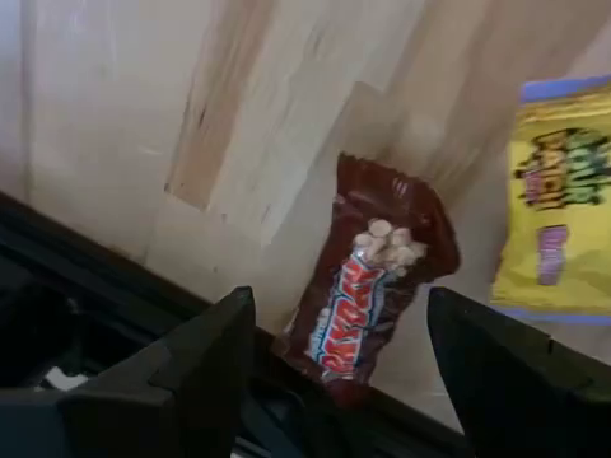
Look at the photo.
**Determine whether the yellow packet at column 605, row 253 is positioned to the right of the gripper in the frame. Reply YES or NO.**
YES

